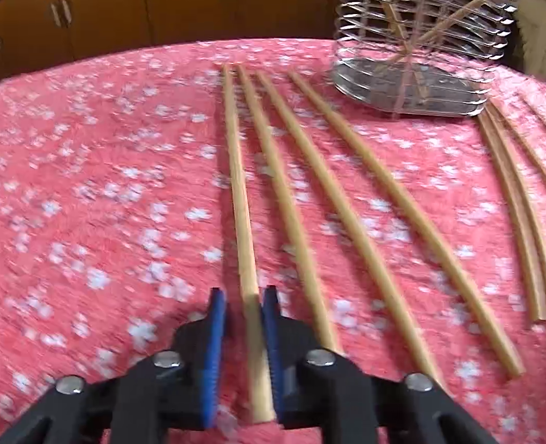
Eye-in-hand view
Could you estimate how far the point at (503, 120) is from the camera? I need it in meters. 0.237
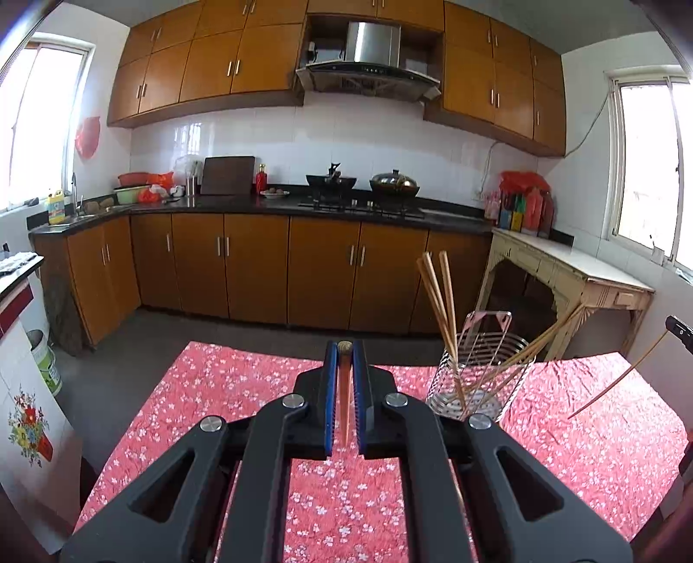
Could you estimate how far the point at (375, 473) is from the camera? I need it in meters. 0.267
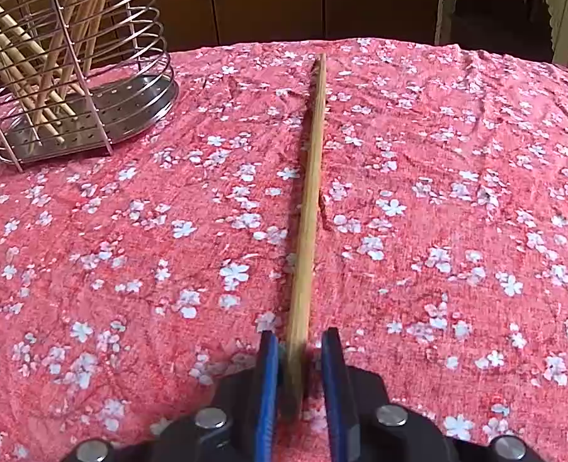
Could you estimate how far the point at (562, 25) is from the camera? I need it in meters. 0.487
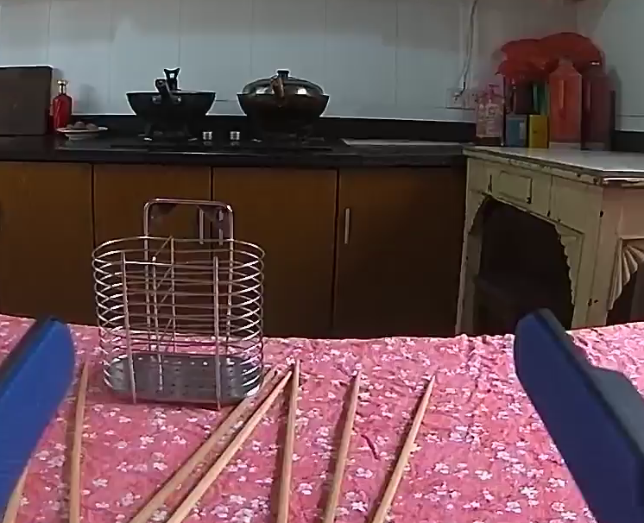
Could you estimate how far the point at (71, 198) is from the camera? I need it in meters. 1.509
